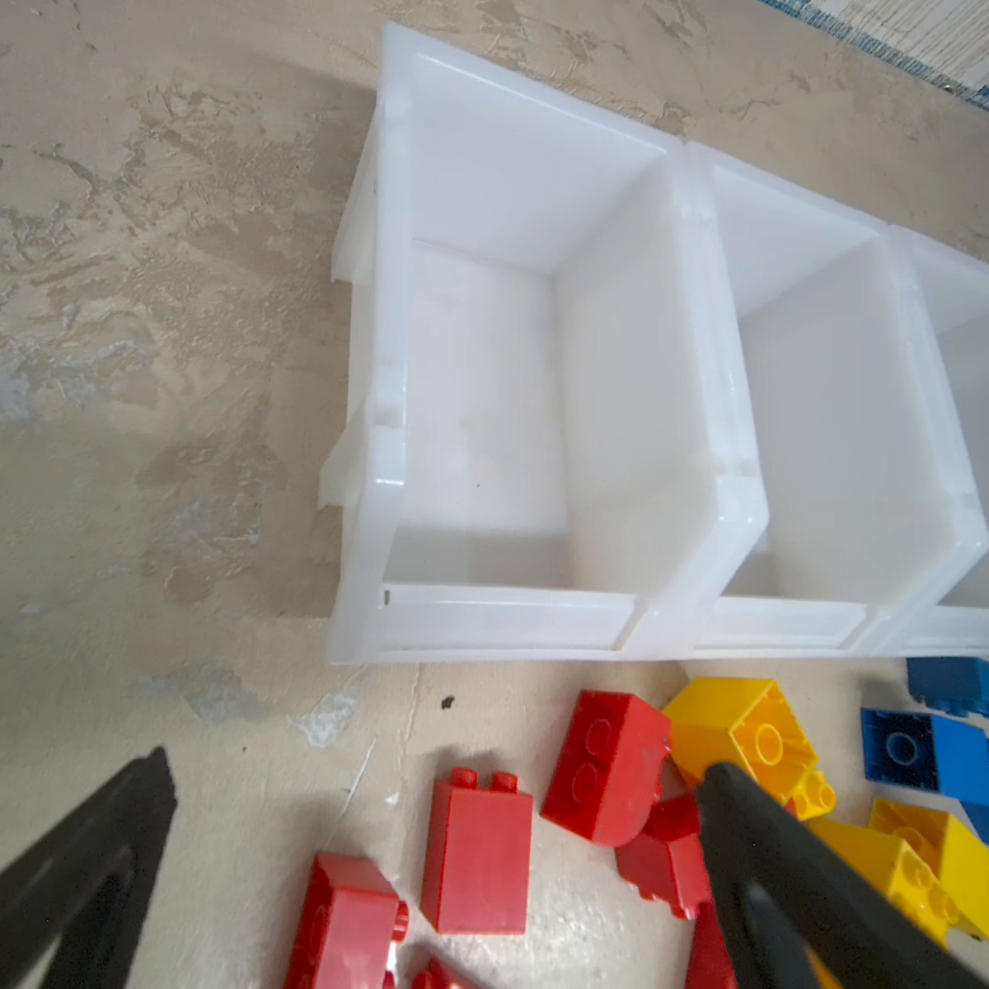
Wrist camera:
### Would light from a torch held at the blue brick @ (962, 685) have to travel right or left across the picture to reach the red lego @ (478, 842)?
Left.

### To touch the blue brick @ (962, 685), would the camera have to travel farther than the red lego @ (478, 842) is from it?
Yes.

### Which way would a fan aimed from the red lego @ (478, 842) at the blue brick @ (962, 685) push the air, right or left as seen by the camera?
Right.

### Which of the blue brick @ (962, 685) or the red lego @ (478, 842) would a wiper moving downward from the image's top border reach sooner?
The blue brick.

